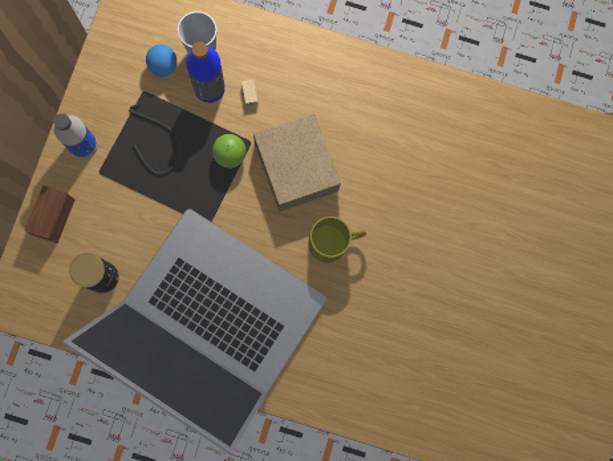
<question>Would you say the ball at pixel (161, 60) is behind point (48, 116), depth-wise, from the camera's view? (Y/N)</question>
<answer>N</answer>
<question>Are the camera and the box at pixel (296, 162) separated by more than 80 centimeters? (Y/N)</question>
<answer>Y</answer>
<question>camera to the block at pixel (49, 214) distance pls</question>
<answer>129 centimeters</answer>
